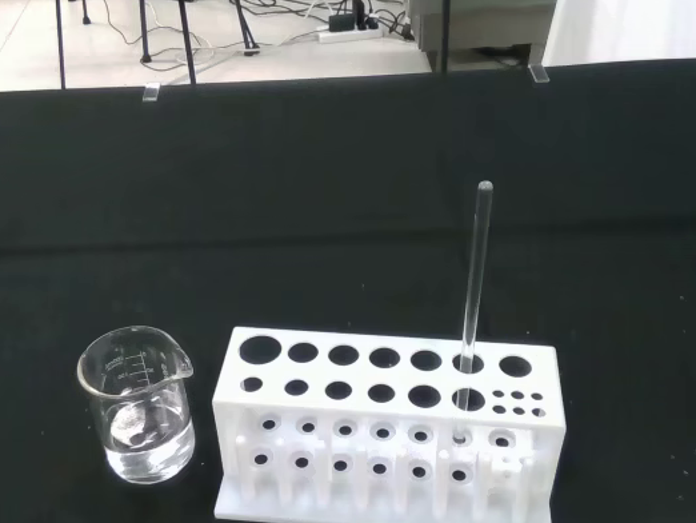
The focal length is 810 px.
Prompt: What's the z-distance of the spot at <424, 382> from the camera (metres)?
Response: 0.543 metres

Prompt: Is the spot at <424, 498> in excess of 0.3 metres from the lens?
Response: yes

Prompt: Do you think the spot at <227, 67> or the white test tube rack near <387, 432> is closer to the camera?
Response: the white test tube rack near <387, 432>

Prompt: Tell me how far into the scene the spot at <339, 94> sits, measured from the camera. (in metres)
Response: 1.028 metres

Prompt: distance camera the spot at <431, 32>
(in metres)
Response: 2.577 metres

Prompt: Is the spot at <467, 91> out past 2 metres from the camera?
Response: no

